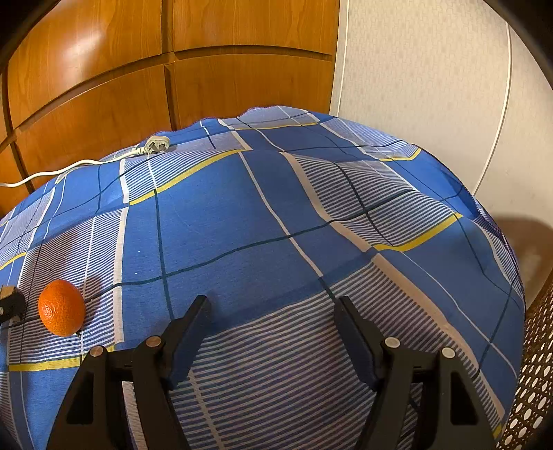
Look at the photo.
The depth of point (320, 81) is 41.5 centimetres.
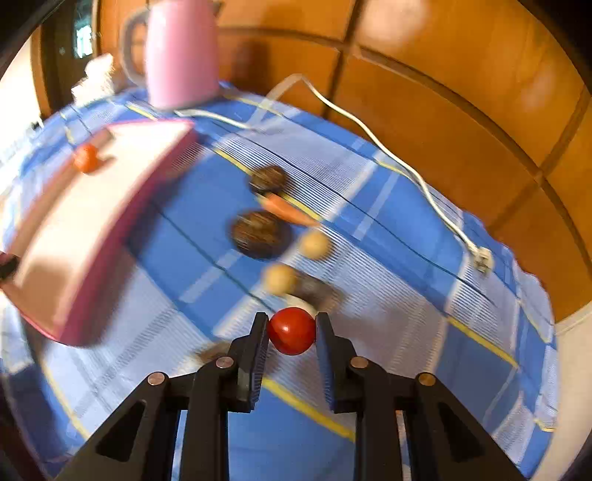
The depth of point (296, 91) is 36.3 centimetres.
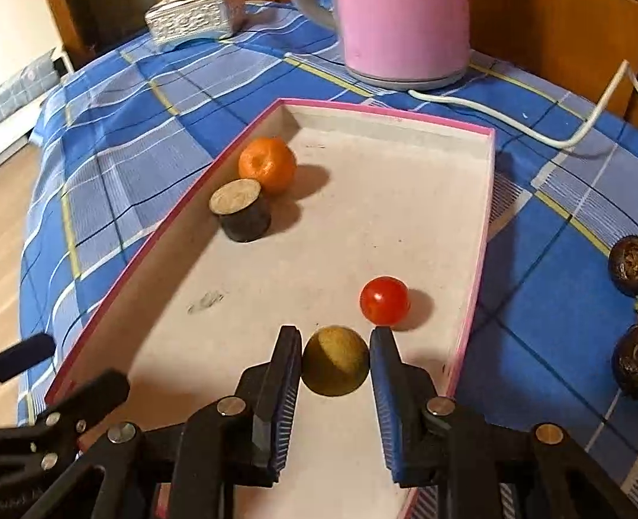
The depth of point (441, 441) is 6.9 centimetres.
